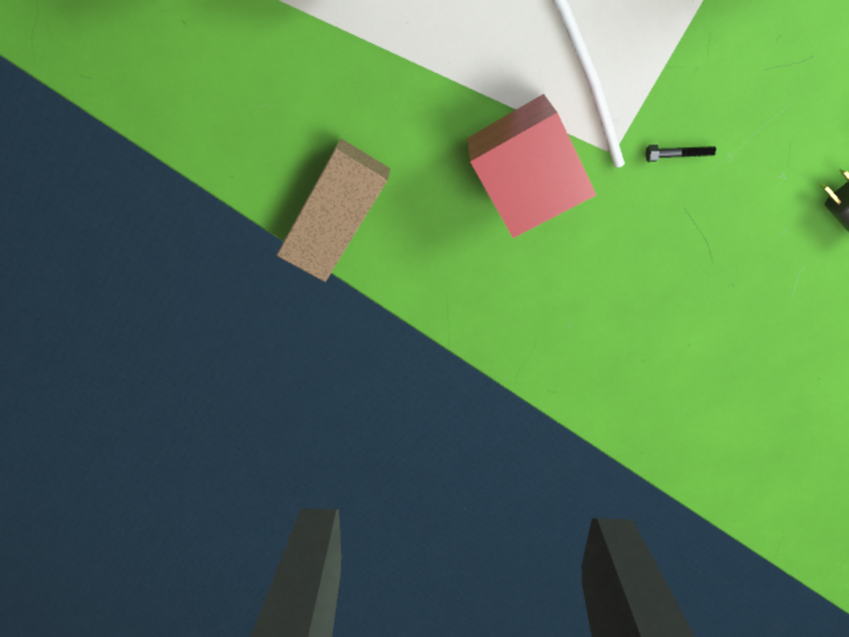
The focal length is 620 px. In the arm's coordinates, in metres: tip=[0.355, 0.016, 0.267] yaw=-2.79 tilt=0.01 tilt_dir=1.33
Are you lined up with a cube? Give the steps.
Cube: pixel (529, 166)
Going straight down, the gripper lands at: (447, 82)
Error right in the picture ≈ 0.046 m
Error up in the picture ≈ -0.034 m
Picture right, in the arm's axes = (cos(yaw), sin(yaw)) = (cos(-2.79), sin(-2.79)) = (-0.939, -0.344)
Picture up, in the arm's axes = (-sin(yaw), cos(yaw)) = (0.344, -0.939)
Move = error right × picture right + error up × picture up = 0.046 × (-0.939, -0.344) + (-0.034) × (0.344, -0.939) = (-0.055, 0.016) m
Goal = tip + move = (0.355, 0.016) + (-0.055, 0.016) = (0.300, 0.032) m
Distance to move = √((-0.055)² + 0.016²) = 0.057 m
Lined up (within 0.02 m)? 0.057 ≥ 0.02, so no
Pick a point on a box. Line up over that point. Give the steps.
Box: pixel (334, 210)
Going straight down, the gripper lands at: (447, 82)
Error right in the picture ≈ -0.067 m
Error up in the picture ≈ -0.072 m
Picture right, in the arm's axes = (cos(yaw), sin(yaw)) = (cos(-2.79), sin(-2.79)) = (-0.939, -0.344)
Picture up, in the arm's axes = (-sin(yaw), cos(yaw)) = (0.344, -0.939)
Move = error right × picture right + error up × picture up = -0.067 × (-0.939, -0.344) + (-0.072) × (0.344, -0.939) = (0.038, 0.091) m
Goal = tip + move = (0.355, 0.016) + (0.038, 0.091) = (0.393, 0.107) m
Distance to move = √(0.038² + 0.091²) = 0.099 m
Lined up before the move (within 0.02 m)? 0.099 ≥ 0.02, so no
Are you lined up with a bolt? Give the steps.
Bolt: pixel (677, 151)
Going straight down, the gripper lands at: (447, 82)
Error right in the picture ≈ 0.142 m
Error up in the picture ≈ -0.035 m
Picture right, in the arm's axes = (cos(yaw), sin(yaw)) = (cos(-2.79), sin(-2.79)) = (-0.939, -0.344)
Picture up, in the arm's axes = (-sin(yaw), cos(yaw)) = (0.344, -0.939)
Move = error right × picture right + error up × picture up = 0.142 × (-0.939, -0.344) + (-0.035) × (0.344, -0.939) = (-0.145, -0.016) m
Goal = tip + move = (0.355, 0.016) + (-0.145, -0.016) = (0.210, 0.000) m
Distance to move = √((-0.145)² + (-0.016)²) = 0.146 m
Lined up (within 0.02 m)? 0.146 ≥ 0.02, so no
